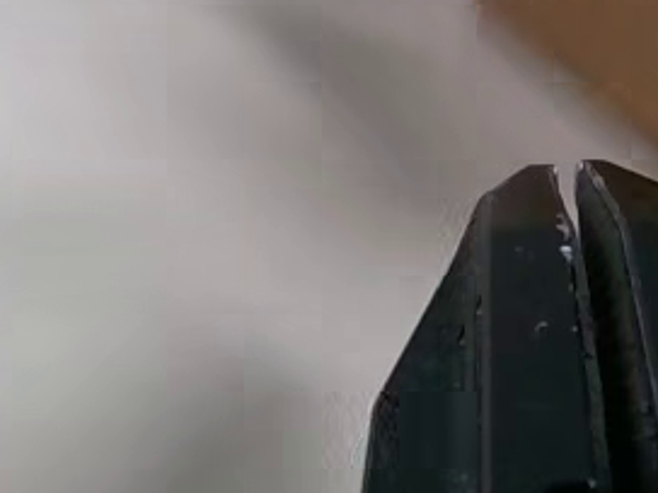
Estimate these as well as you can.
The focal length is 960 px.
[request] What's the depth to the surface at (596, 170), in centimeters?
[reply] 8.4 cm.
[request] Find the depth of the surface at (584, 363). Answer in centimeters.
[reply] 6.4 cm.
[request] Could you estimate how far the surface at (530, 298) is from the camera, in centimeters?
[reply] 6.8 cm.
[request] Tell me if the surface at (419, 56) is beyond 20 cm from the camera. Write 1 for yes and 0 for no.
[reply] 0
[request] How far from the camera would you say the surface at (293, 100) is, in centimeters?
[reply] 12.7 cm.
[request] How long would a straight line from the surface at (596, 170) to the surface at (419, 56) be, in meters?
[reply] 0.055 m.
